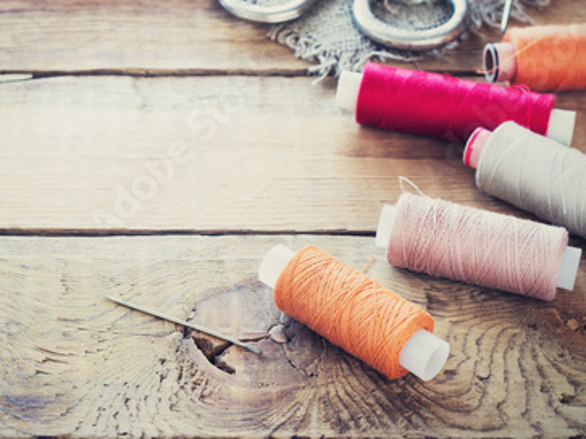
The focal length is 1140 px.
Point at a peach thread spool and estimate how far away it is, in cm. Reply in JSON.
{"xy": [477, 246], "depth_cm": 33.2}
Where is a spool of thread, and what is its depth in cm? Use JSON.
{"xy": [446, 104], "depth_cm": 36.9}
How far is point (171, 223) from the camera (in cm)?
35.7
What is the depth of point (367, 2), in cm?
40.2
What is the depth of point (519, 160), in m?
0.35
